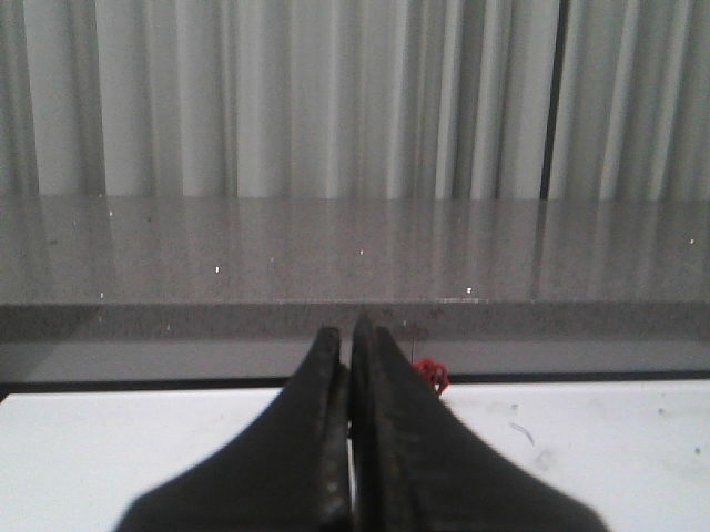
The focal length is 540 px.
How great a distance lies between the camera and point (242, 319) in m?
0.570

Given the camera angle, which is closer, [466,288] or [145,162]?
[466,288]

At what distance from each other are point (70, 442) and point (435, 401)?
496 mm

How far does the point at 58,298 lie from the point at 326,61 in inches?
28.84

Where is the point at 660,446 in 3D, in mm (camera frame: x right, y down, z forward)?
(274, 184, 492)

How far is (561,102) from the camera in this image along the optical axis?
3.829 feet

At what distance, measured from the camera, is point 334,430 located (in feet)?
0.275

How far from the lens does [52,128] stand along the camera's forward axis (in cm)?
110.5

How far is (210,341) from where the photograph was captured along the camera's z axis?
57.5 centimetres

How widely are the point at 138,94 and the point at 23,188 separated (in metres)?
0.318

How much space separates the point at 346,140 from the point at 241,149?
0.736 ft

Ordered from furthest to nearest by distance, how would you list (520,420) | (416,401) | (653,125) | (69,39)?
1. (653,125)
2. (69,39)
3. (520,420)
4. (416,401)

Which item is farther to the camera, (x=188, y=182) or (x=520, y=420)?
(x=188, y=182)

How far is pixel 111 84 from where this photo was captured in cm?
108.4

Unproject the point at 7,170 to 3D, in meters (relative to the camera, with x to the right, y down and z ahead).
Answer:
(-0.716, -0.146, 1.126)

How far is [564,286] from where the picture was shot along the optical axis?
0.632m

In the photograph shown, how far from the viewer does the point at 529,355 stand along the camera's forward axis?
60.1 cm
